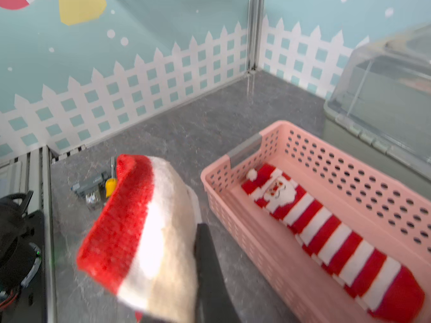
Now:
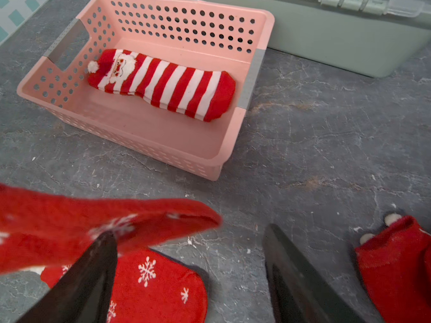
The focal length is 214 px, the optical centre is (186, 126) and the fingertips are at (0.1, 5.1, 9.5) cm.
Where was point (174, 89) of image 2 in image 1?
[336, 250]
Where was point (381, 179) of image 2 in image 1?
out of view
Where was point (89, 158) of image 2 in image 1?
[224, 262]
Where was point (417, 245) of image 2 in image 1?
out of view
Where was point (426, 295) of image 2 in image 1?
out of view
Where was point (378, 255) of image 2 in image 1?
out of view
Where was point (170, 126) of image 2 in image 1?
[325, 290]
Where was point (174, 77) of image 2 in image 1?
[337, 236]
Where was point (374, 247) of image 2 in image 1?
out of view
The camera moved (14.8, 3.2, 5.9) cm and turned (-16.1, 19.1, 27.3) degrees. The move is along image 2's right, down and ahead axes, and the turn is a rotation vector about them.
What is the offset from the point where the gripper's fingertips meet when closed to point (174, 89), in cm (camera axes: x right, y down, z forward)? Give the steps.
Same point in image 1: (336, 250)
Lens distortion: small
With the camera's turn undone = (336, 250) rotated by (16.1, -19.1, -27.3) degrees = (260, 120)
Disparity in x = 260 - 174 = 86 px
Pixels from centre = 260 - 186 = 74 px
Depth = (focal length * move right - pixels from centre * move ahead) / disparity = (214 * 14.8 - 74 * 5.9) / 86 = (3167.2 - 436.6) / 86 = 2730.6 / 86 = 31.8 cm
Right of the camera: about -1.8 cm
Down from the camera: about -5.1 cm
Offset = (right, down, depth) - fingertips = (-1.8, -5.1, 31.8) - (0.1, 5.1, 9.5) = (-1.9, -10.2, 22.3) cm
Between the fingers? no
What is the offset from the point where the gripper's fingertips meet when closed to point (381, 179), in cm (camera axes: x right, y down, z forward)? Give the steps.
Same point in image 1: out of view, so can't triangulate
Depth by eye: about 24.3 cm
Right of the camera: about 22.2 cm
Down from the camera: about 5.8 cm
Offset = (right, down, depth) - fingertips = (22.2, 5.8, 24.3) - (0.1, 5.1, 9.5) = (22.1, 0.7, 14.8) cm
Between the fingers? no
